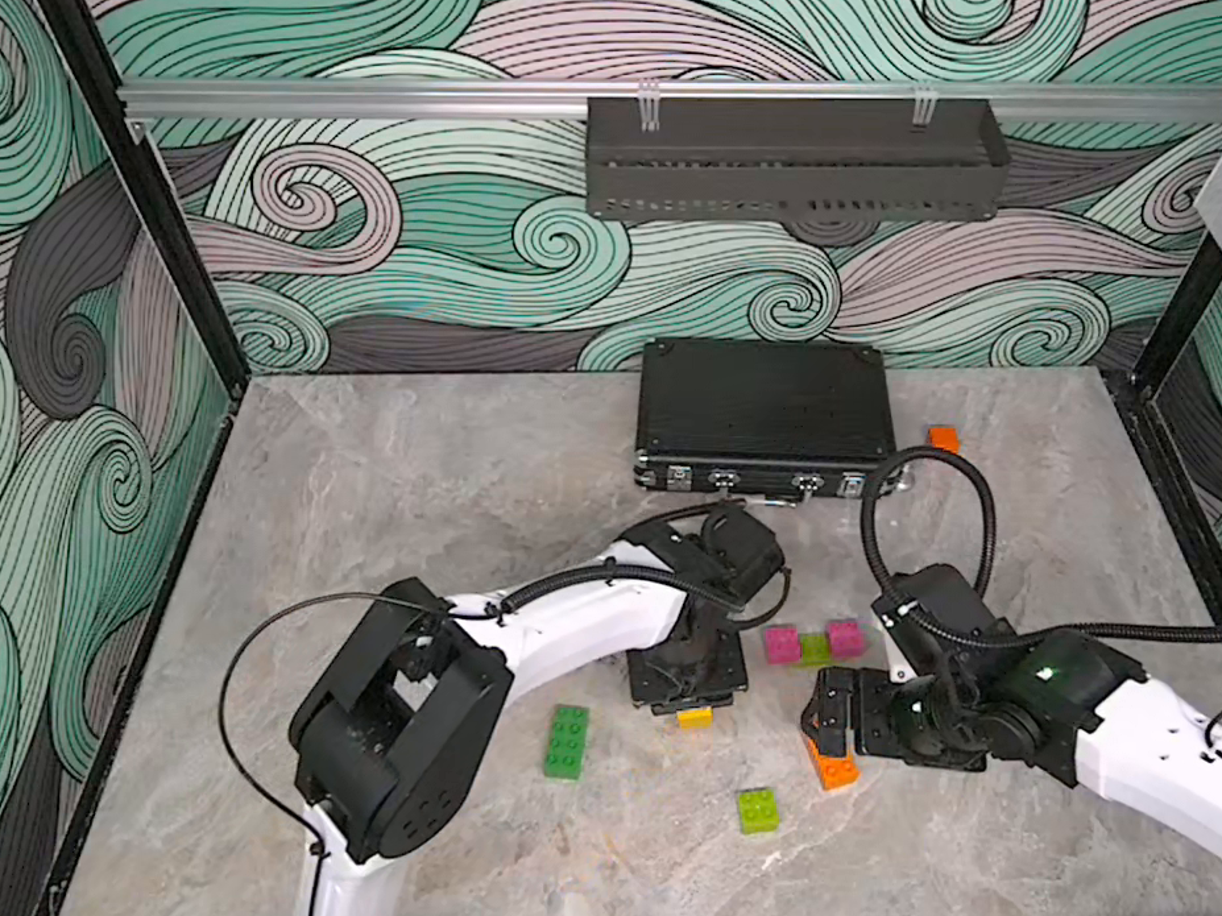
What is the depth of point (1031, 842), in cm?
86.2
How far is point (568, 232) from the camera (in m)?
1.129
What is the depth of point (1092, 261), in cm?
115.9
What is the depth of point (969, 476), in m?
0.744
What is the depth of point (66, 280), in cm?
92.8
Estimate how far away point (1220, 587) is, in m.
1.085
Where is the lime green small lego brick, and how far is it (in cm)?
(757, 809), 86.3 cm
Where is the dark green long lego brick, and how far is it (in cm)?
(570, 734), 91.0 cm
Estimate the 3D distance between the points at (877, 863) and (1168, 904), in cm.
24.8
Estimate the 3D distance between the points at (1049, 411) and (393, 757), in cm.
96.8
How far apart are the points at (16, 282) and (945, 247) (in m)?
0.964
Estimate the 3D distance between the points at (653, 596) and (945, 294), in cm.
72.8
